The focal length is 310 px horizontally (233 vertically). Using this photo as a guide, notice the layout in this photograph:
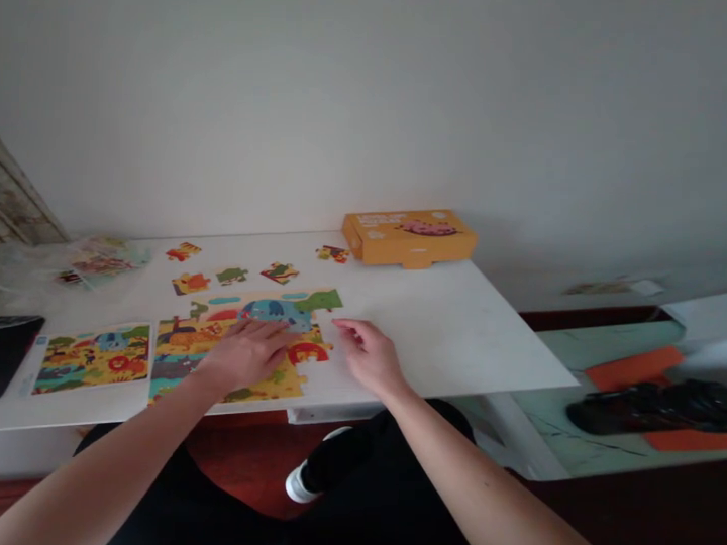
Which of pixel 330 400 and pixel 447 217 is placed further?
pixel 447 217

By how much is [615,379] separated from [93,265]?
1149 millimetres

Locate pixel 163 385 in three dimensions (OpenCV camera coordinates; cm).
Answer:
(-27.2, 21.1, 37.9)

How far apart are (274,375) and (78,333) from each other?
325mm

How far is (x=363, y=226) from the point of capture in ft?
2.166

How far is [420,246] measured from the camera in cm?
67.1

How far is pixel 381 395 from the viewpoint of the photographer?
1.369ft

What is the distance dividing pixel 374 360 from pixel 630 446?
2.231 ft

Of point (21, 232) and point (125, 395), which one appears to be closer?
point (125, 395)

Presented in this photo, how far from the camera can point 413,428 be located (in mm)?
395

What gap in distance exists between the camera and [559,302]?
4.526 ft

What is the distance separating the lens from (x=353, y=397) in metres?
0.449

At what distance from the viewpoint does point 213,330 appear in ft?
1.505

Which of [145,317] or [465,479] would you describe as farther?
[145,317]

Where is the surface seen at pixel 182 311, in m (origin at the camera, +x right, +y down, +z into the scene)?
(-0.300, 0.088, 0.471)

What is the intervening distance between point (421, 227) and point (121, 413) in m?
0.658

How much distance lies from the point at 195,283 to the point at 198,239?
16.1 centimetres

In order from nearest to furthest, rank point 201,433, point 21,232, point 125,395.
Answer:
point 125,395 → point 21,232 → point 201,433

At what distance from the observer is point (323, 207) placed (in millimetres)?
686

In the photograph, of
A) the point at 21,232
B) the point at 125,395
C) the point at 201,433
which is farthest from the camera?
the point at 201,433

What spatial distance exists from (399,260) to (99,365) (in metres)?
0.566

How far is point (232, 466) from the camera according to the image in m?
0.883

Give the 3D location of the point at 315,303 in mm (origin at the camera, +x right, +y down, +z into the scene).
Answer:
(-85, 72, 554)
